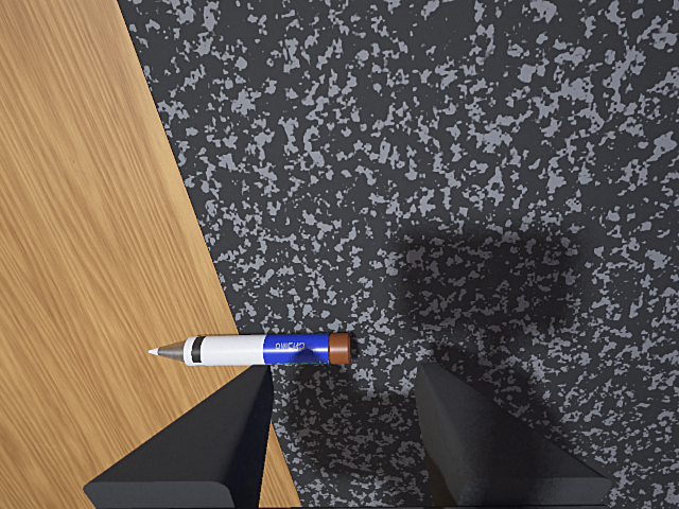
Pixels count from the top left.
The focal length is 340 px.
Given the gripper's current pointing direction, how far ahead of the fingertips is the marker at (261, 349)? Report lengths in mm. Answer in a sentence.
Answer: Moving straight along its axis, the tool tip reaches the level of the marker at (261, 349) after 30mm.
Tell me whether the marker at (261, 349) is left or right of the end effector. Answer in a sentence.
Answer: The side of the gripper that the marker at (261, 349) is on is the left.
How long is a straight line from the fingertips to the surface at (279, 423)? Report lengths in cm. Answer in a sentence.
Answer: Distance from the claw tips to the surface at (279, 423) is estimated at 9cm.
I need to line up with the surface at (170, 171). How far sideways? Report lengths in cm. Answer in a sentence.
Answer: The arm's lateral step to align the jaws with the surface at (170, 171) is 7cm left.
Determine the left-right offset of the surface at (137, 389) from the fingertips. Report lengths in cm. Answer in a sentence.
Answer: Seen from the wrist camera, the surface at (137, 389) is offset from the fingertips by 11cm left.
